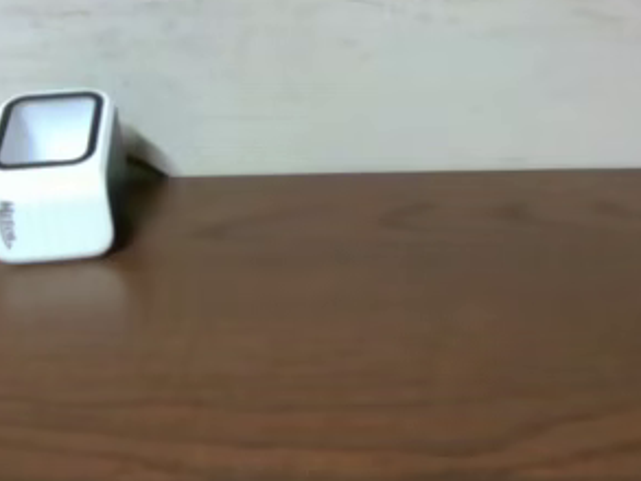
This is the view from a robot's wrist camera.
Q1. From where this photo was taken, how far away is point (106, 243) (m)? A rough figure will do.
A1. Approx. 0.51 meters.

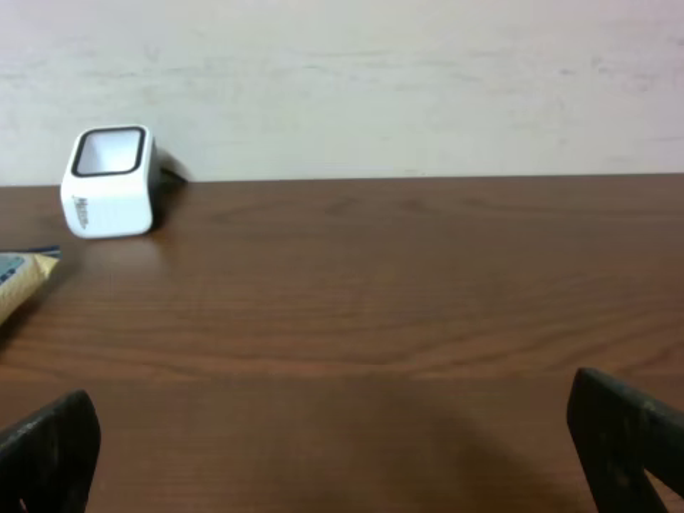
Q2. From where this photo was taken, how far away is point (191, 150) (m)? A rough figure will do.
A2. Approx. 0.59 meters.

